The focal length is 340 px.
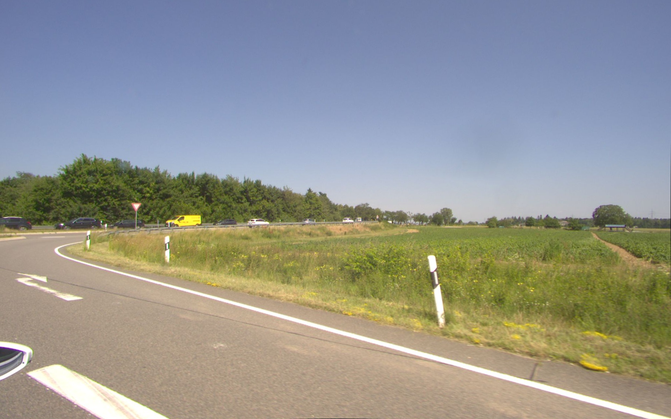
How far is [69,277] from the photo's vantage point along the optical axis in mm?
8969

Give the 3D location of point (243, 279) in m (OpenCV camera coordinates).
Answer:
(-2.46, 1.63, 9.15)

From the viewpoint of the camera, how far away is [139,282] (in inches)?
329

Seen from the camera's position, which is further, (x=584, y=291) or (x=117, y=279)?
(x=117, y=279)

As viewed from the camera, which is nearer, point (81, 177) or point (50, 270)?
point (50, 270)

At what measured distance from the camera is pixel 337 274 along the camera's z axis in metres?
9.44

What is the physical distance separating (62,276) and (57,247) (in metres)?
13.0

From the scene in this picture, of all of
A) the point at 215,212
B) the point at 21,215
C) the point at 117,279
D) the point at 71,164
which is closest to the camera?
the point at 117,279

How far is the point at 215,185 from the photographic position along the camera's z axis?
68.3 m

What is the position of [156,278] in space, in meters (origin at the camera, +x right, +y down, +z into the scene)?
(-4.75, 1.59, 9.09)

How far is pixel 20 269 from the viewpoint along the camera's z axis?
1035 centimetres

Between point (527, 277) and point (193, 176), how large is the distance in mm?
65718

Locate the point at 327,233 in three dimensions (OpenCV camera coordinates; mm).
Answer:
(-1656, 3271, 67131)

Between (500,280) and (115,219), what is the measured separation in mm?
55914

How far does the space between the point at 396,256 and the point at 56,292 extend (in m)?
8.18

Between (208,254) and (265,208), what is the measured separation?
61.9 m

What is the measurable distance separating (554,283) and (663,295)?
1.73m

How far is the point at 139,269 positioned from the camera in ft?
35.2

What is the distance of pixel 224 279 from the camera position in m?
8.62

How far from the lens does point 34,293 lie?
6947mm

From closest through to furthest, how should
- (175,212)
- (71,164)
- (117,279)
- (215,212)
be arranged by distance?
(117,279) < (71,164) < (175,212) < (215,212)

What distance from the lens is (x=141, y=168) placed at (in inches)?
2272

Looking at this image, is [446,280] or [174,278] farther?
[174,278]
